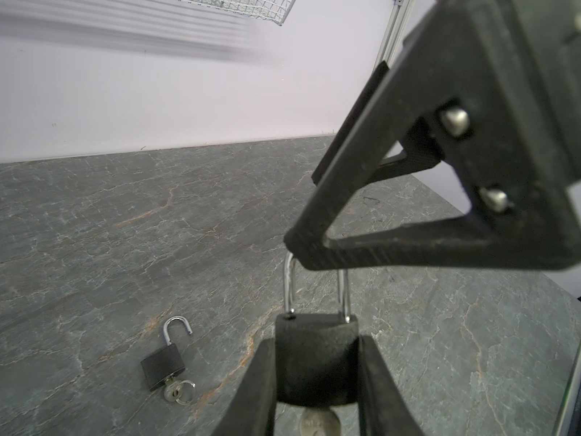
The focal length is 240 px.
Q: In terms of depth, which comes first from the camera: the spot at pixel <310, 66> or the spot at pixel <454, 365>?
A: spot at pixel <454, 365>
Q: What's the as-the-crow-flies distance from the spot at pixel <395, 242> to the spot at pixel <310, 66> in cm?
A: 69.4
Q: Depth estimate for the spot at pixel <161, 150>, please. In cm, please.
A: 54.2
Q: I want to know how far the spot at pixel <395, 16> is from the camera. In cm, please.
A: 67.3
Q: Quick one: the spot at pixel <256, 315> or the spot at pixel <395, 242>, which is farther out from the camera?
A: spot at pixel <256, 315>
